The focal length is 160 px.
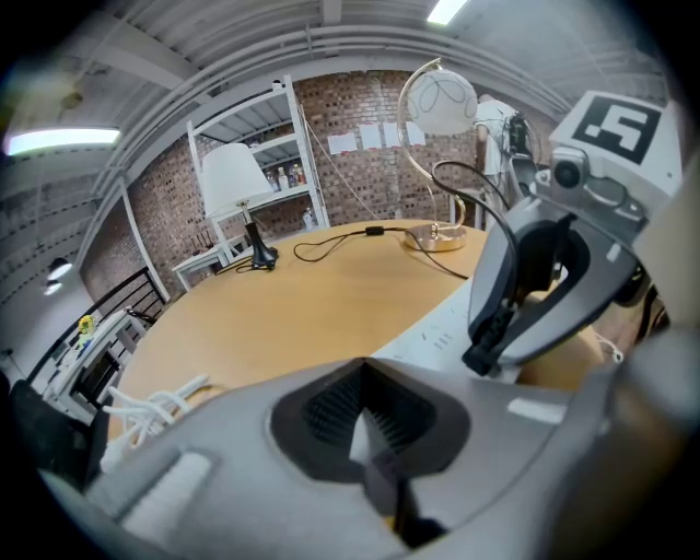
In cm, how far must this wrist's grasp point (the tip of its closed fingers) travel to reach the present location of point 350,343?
5.0

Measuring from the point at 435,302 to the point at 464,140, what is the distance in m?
2.514

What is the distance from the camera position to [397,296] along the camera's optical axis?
0.684ft

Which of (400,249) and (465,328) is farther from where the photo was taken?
(400,249)

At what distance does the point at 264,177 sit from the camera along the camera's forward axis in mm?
387

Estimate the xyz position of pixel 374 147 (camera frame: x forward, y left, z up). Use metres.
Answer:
(1.463, -0.215, 1.385)

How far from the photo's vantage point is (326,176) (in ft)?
5.126

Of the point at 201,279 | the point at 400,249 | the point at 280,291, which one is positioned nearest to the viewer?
the point at 280,291

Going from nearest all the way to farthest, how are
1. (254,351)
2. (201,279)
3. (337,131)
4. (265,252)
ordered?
(254,351), (265,252), (337,131), (201,279)

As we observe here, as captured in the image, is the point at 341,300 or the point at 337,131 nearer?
the point at 341,300

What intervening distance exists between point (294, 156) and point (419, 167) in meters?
1.611

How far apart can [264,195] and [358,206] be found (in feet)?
4.885

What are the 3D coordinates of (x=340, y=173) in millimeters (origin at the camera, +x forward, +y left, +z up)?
(1564, 144, 1106)

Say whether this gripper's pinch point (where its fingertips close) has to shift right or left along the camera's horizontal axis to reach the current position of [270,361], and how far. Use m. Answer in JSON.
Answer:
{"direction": "left", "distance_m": 0.095}

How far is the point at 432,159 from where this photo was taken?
1571 mm

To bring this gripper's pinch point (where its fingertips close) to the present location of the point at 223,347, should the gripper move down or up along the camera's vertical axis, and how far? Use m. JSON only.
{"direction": "down", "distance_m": 0.040}

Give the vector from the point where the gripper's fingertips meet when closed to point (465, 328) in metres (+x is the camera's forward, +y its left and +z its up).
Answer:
(0.002, -0.080, 0.013)

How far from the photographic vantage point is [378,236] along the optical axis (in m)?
0.464

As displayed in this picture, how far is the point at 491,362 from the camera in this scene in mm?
64

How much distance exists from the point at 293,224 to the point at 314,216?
0.939 feet

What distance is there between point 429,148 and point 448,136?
34.5 centimetres

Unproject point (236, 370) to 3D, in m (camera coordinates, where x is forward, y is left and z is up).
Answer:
(0.142, 0.128, -0.101)

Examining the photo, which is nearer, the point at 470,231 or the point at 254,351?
the point at 254,351

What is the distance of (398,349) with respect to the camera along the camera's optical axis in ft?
0.362

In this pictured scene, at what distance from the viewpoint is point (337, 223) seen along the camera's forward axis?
1816 millimetres

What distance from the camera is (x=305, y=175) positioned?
105.8 centimetres

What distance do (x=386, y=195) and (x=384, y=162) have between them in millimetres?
364
